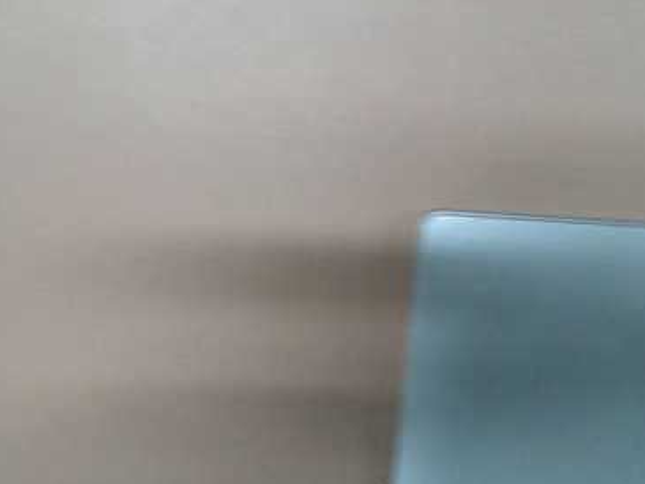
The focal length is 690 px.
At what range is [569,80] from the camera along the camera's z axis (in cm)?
33.2

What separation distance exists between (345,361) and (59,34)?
0.212 meters

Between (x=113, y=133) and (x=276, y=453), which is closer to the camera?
(x=113, y=133)

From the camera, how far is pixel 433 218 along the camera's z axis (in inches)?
13.29

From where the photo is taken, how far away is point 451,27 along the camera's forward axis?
32.4 cm

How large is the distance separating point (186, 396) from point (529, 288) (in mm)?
181

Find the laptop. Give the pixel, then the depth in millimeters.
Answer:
(599, 410), 358 millimeters

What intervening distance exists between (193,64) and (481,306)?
18.2 centimetres

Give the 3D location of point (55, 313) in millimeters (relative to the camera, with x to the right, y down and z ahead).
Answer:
(-137, 37, 338)

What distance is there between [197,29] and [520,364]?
22.7cm

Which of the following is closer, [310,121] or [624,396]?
[310,121]

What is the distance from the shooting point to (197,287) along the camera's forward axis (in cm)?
34.1

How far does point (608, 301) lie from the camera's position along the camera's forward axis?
34.8cm

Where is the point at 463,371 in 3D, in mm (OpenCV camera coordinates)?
(71, 66, 351)

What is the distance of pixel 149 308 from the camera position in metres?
0.341

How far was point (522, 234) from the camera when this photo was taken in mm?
341

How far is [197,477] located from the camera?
1.181ft
